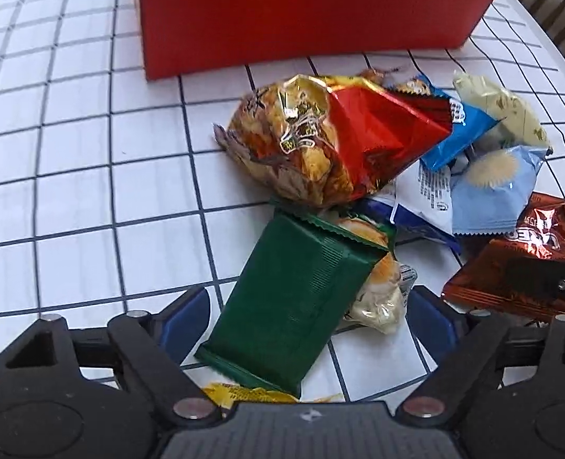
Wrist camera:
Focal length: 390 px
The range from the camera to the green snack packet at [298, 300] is 16.4 cm.
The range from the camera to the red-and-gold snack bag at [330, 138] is 16.3 cm.
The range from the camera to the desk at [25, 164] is 19.6 cm.
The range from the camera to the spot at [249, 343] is 17.2 cm.
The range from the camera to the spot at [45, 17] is 24.4 cm.
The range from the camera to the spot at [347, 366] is 18.9 cm.
